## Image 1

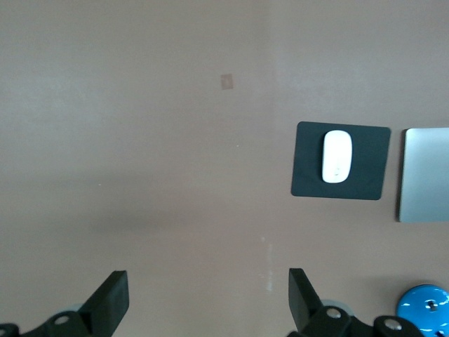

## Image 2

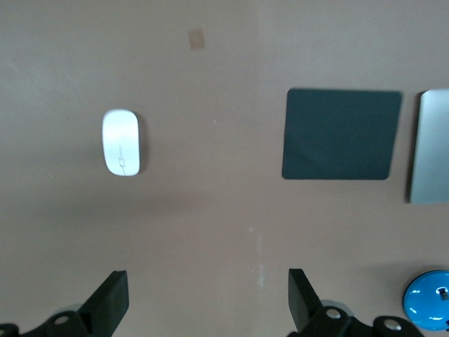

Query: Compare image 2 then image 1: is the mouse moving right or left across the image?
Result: Right.
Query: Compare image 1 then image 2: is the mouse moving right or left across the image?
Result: Left.
